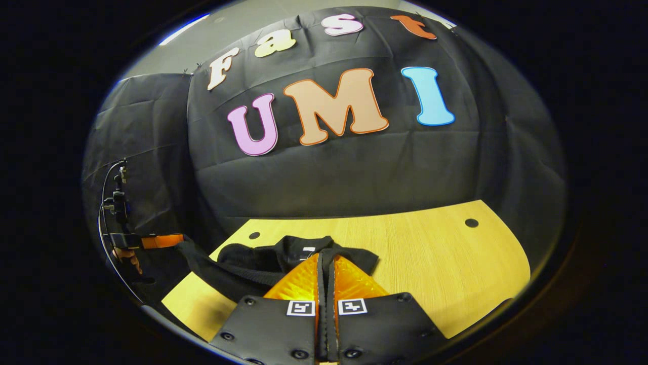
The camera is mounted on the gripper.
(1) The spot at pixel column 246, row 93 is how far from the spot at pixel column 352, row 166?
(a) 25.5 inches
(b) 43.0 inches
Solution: a
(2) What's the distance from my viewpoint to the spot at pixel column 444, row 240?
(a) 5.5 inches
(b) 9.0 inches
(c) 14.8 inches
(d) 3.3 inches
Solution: c
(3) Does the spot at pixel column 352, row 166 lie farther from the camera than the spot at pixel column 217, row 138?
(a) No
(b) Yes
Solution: a
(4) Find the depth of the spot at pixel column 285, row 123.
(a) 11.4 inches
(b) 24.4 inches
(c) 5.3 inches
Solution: b
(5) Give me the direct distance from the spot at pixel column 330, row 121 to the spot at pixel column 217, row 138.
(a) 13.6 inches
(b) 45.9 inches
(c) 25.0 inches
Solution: c
